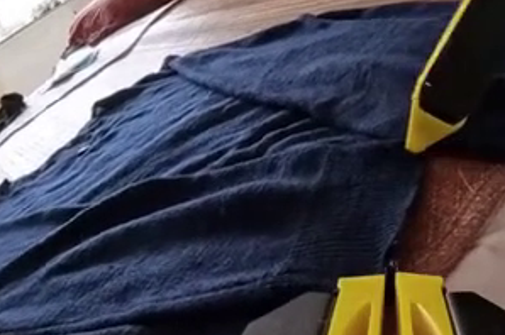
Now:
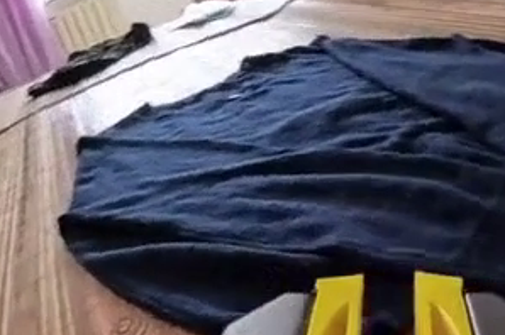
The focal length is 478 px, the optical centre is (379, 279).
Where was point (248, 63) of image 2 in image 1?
[99, 108]
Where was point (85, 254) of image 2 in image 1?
out of view
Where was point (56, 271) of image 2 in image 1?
out of view
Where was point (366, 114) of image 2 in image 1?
[207, 130]
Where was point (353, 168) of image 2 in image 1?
[183, 200]
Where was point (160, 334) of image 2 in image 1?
out of view
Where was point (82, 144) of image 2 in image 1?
out of view
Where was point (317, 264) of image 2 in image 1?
out of view
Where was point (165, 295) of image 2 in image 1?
out of view
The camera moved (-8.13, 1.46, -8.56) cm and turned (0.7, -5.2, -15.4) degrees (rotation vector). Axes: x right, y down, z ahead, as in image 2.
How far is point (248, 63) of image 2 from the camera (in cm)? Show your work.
Same point in image 1: (99, 108)
Lens distortion: too large to triangulate
Depth by eye ≈ 90.2 cm
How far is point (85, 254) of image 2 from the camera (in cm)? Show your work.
Same point in image 1: out of view, so can't triangulate
Depth by eye ≈ 44.8 cm
